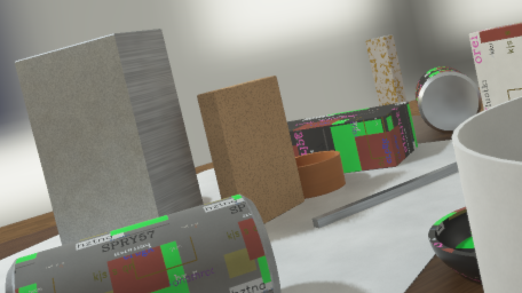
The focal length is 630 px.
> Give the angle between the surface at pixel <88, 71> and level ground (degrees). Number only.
90
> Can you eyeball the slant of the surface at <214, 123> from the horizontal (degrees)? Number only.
89
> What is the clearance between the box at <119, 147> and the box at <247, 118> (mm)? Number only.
19
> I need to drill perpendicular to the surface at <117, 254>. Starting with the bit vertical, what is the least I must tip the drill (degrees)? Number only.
37
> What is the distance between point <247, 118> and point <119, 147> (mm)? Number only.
110
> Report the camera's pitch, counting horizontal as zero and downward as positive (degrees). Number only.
8
